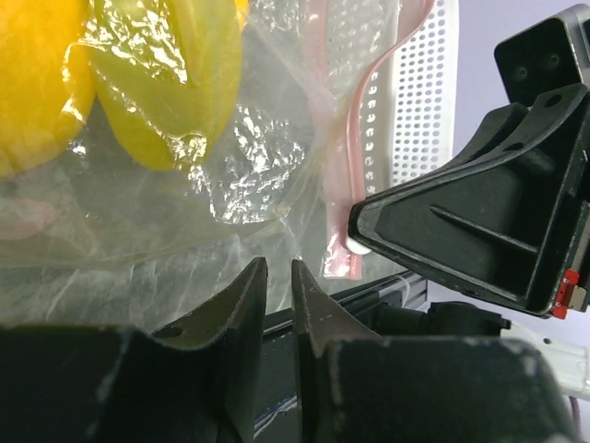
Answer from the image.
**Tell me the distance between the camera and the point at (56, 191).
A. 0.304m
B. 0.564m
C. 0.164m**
C. 0.164m

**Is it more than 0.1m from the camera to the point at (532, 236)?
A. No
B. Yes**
B. Yes

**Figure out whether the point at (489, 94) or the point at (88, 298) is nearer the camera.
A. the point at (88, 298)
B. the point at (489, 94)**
A. the point at (88, 298)

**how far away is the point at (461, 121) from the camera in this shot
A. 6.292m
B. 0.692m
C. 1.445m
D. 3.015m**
B. 0.692m

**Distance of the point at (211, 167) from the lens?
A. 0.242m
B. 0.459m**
A. 0.242m

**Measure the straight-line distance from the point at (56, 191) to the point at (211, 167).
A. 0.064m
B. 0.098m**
B. 0.098m

